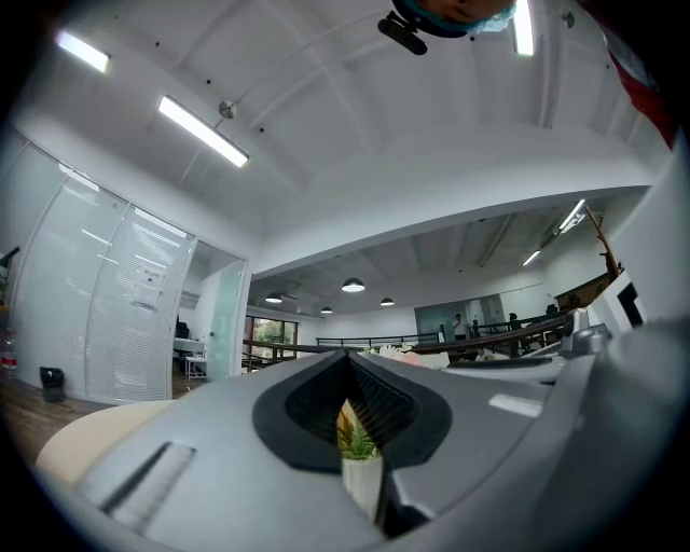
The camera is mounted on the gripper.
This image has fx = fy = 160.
<question>Which has the larger distance to the camera, the surface at (292, 221) or the surface at (467, 256)? Answer in a sentence.</question>
<answer>Measured from the camera, the farther of the surface at (292, 221) and the surface at (467, 256) is the surface at (467, 256).</answer>
<question>Work out how far the surface at (229, 327) is from the surface at (285, 175). Answer in a sentence.</question>
<answer>Taking depth into account, the surface at (229, 327) and the surface at (285, 175) are 9.1 ft apart.</answer>
<question>I'd like to know the distance between the surface at (259, 176) and the surface at (215, 361). Answer in a sentence.</question>
<answer>The estimated distance from the surface at (215, 361) to the surface at (259, 176) is 11.5 ft.</answer>
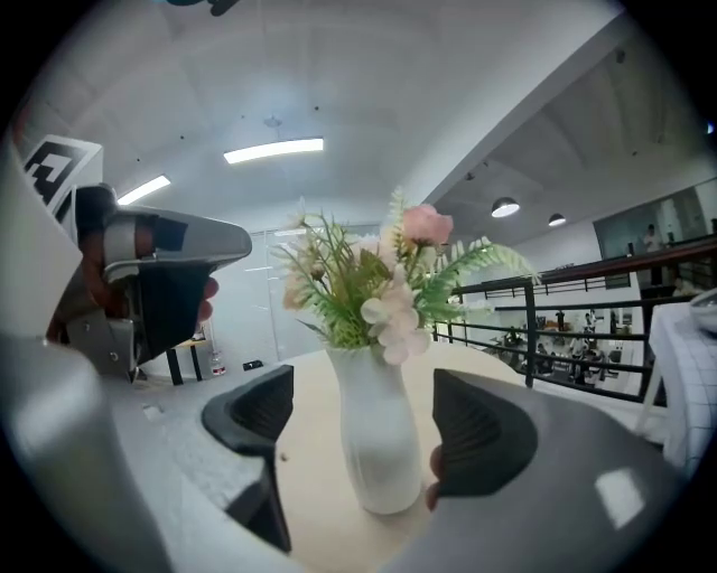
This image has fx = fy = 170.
<question>Which has the larger distance to the camera, the surface at (511, 299) or the surface at (240, 348)? Answer in a sentence.</question>
<answer>Measured from the camera, the farther of the surface at (511, 299) and the surface at (240, 348) is the surface at (511, 299).</answer>
<question>Work out how far the surface at (446, 213) is from the surface at (240, 348). Answer in a sentence.</question>
<answer>Taking depth into account, the surface at (446, 213) and the surface at (240, 348) are 21.3 ft apart.</answer>
<question>I'd like to know the distance between the surface at (511, 299) and the surface at (253, 240). Answer in a sentence.</question>
<answer>The estimated distance from the surface at (253, 240) to the surface at (511, 299) is 29.4 ft.</answer>
